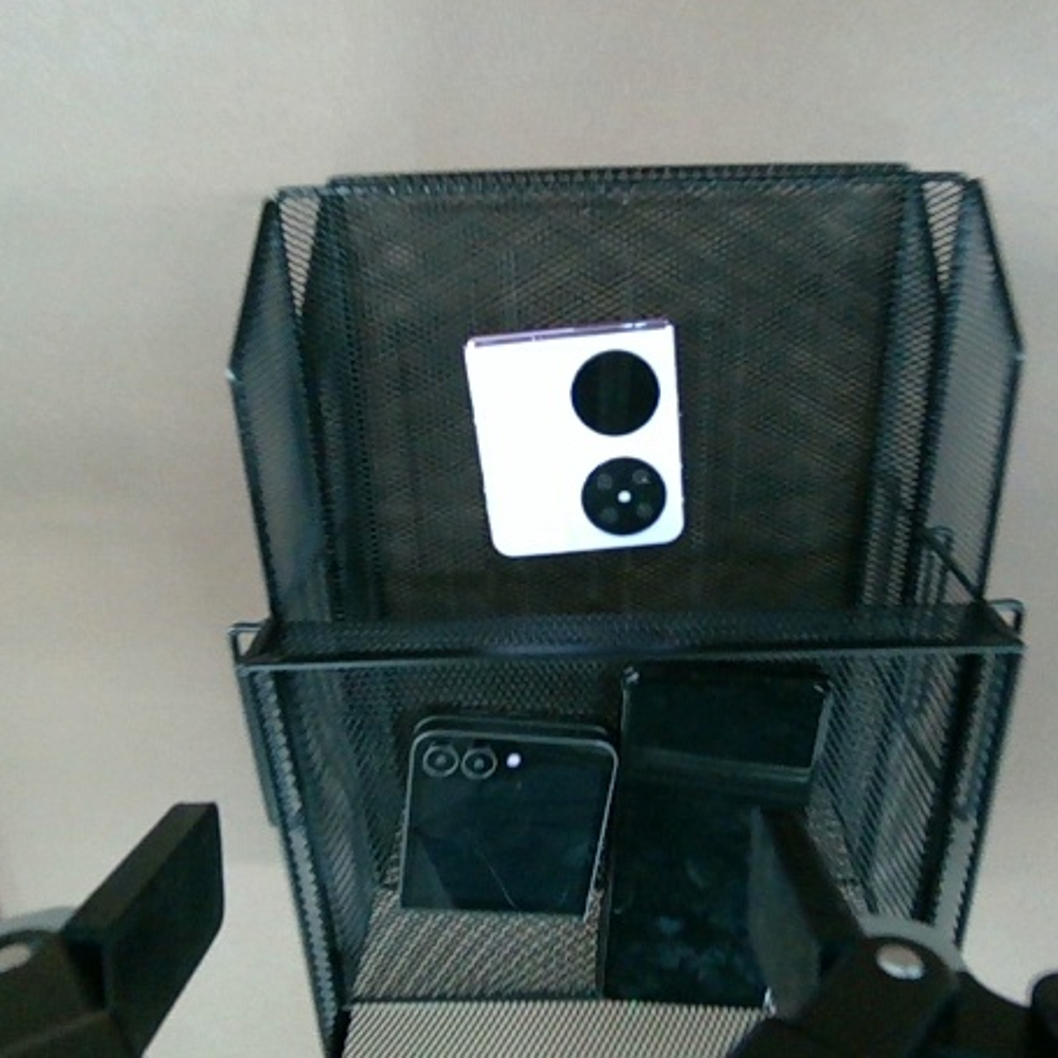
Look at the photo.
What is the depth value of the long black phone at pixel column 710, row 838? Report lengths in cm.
Roughly 32.8 centimeters

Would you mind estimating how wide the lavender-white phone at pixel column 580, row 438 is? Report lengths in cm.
Roughly 7.3 centimeters

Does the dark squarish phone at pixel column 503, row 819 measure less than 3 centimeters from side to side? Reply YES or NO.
NO

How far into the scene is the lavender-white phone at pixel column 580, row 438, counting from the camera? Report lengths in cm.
Roughly 32.4 centimeters

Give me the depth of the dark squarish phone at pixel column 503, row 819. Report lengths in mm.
Roughly 320 millimeters

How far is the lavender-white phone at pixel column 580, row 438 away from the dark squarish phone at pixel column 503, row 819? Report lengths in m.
Roughly 0.139 meters

